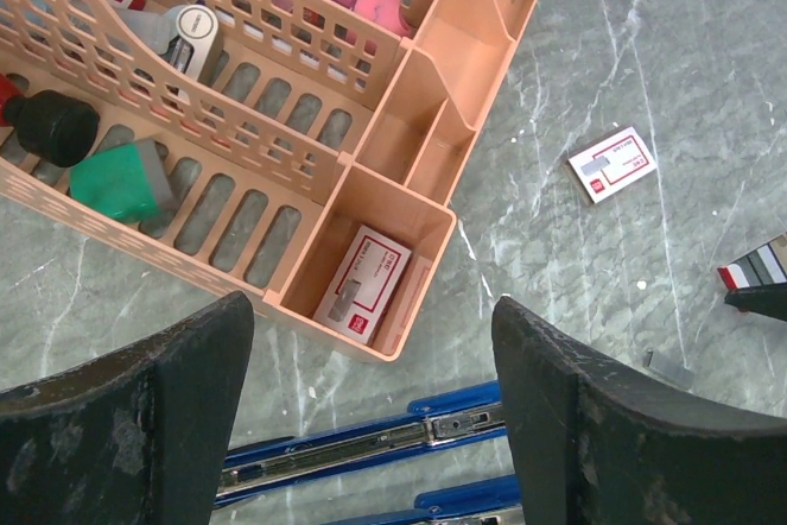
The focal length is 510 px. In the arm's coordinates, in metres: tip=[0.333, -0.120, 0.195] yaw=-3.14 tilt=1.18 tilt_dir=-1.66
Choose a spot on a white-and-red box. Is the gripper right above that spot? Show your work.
White-and-red box: at (369, 270)
Where the gripper would land: (333, 337)
Offset right in the image ≈ 0.027 m
Offset up in the image ≈ 0.049 m
Image right, in the arm's axes = (cos(yaw), sin(yaw)) = (cos(-3.14), sin(-3.14)) = (-1.000, -0.002)
Image up, in the arm's axes = (-sin(yaw), cos(yaw)) = (0.002, -1.000)
Move = offset right × image right + offset up × image up = 0.027 × (-1.000, -0.002) + 0.049 × (0.002, -1.000) = (-0.027, -0.049) m
Goal = tip + move = (0.333, -0.120) + (-0.027, -0.049) = (0.306, -0.169) m
Length of the move = √((-0.027)² + (-0.049)²) = 0.056 m
Lined up (within 0.02 m)? 0.056 ≥ 0.02, so no
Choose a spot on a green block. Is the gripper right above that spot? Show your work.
Green block: at (118, 179)
Where the gripper would land: (333, 337)
Offset right in the image ≈ -0.125 m
Offset up in the image ≈ 0.091 m
Image right, in the arm's axes = (cos(yaw), sin(yaw)) = (cos(-3.14), sin(-3.14)) = (-1.000, -0.002)
Image up, in the arm's axes = (-sin(yaw), cos(yaw)) = (0.002, -1.000)
Move = offset right × image right + offset up × image up = -0.125 × (-1.000, -0.002) + 0.091 × (0.002, -1.000) = (0.125, -0.091) m
Goal = tip + move = (0.333, -0.120) + (0.125, -0.091) = (0.458, -0.211) m
Length of the move = √(0.125² + (-0.091)²) = 0.155 m
Lined up (within 0.02 m)? 0.155 ≥ 0.02, so no
